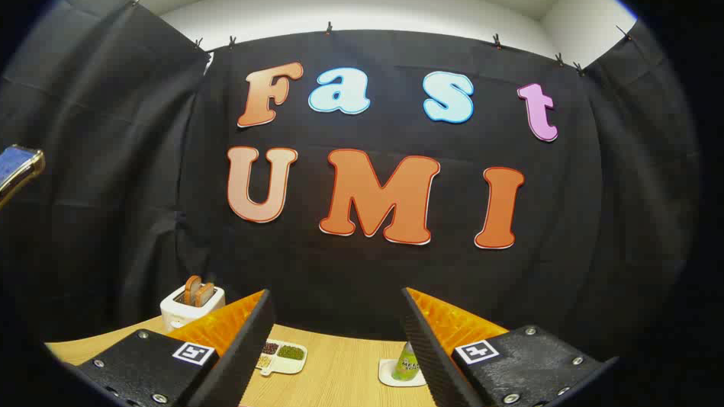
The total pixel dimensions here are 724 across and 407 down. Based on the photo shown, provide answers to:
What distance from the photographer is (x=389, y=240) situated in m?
0.782

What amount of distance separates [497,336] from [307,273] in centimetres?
81.6

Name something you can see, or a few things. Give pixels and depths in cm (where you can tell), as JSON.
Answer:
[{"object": "green bottle", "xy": [407, 363], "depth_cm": 45.6}, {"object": "white toaster", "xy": [191, 302], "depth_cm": 47.9}, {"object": "small divided dish", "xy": [281, 356], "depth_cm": 53.7}, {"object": "wooden table", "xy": [340, 386]}]

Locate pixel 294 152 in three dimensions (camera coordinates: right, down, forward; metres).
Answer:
(-0.228, -0.201, 0.815)

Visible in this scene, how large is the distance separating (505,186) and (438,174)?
236mm

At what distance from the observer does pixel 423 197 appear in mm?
762

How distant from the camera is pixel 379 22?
788 millimetres

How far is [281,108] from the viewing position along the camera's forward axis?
0.819m

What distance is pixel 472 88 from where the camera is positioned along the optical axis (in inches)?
28.57

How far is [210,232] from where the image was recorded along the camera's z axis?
88.0 centimetres

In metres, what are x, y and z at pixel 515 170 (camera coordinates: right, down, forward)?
(0.512, -0.117, 0.713)

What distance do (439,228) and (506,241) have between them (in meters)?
0.249

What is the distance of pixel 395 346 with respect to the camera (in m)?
0.687

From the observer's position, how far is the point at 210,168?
0.871 meters

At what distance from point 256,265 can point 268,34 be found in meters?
1.170

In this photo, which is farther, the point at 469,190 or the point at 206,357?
the point at 469,190

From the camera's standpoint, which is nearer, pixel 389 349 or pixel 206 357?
pixel 206 357

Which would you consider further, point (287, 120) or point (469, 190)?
point (287, 120)
